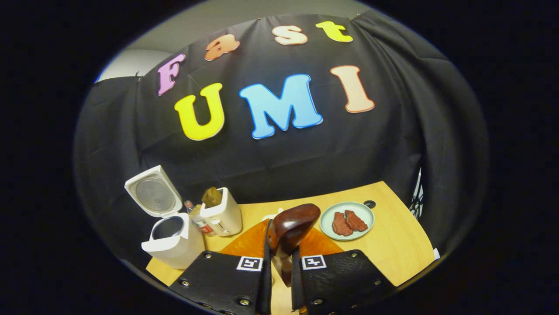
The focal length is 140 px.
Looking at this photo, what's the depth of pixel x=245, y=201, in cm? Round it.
77 cm
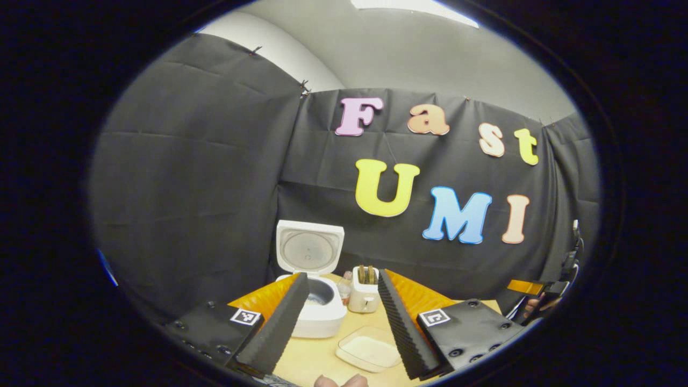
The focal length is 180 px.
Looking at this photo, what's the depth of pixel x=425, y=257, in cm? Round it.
83 cm
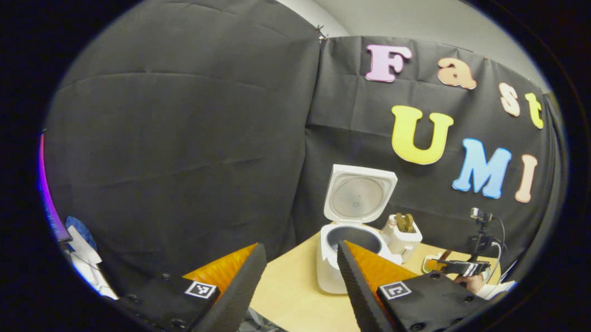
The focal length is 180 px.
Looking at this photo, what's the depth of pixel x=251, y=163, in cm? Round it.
88 cm
